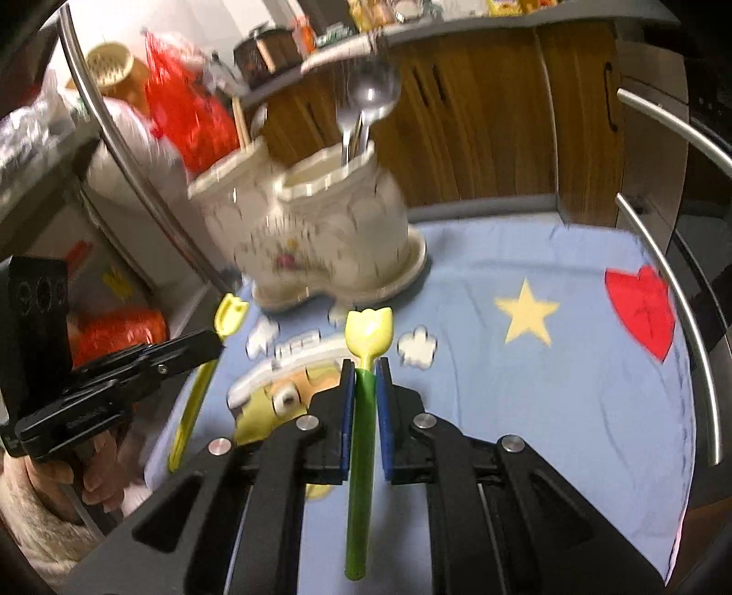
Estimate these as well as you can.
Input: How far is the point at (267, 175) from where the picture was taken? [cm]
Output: About 20.0 centimeters.
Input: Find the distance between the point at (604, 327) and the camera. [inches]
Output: About 5.6 inches.
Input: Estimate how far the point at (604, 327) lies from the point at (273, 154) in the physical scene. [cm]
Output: About 122.3 centimeters.
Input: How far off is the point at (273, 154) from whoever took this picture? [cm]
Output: About 103.5 centimeters.
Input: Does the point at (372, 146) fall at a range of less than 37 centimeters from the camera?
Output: Yes.
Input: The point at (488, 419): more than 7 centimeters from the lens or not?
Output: Yes.
